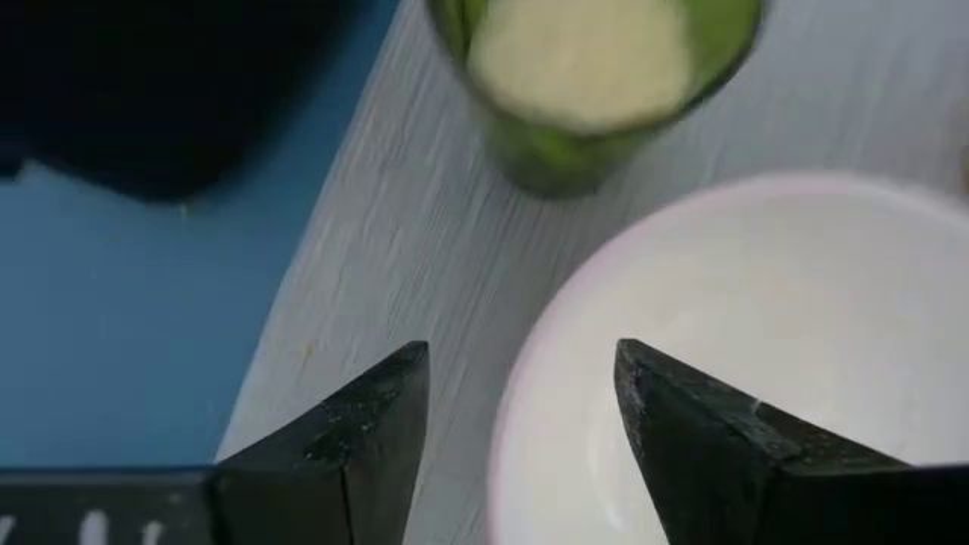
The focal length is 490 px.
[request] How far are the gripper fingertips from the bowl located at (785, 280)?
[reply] ~133 millimetres
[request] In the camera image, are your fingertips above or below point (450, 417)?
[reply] above
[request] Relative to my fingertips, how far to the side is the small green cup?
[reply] right: 11 millimetres
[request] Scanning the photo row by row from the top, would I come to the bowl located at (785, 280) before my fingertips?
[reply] yes
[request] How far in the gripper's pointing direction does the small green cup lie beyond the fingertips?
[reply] ~64 millimetres
